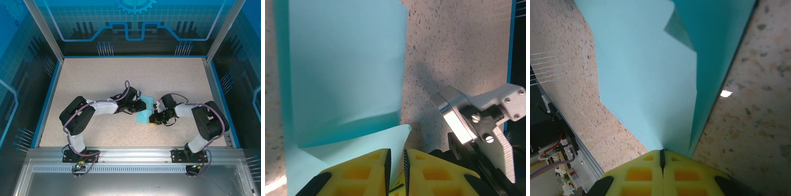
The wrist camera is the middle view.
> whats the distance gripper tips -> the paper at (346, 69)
0.070 metres
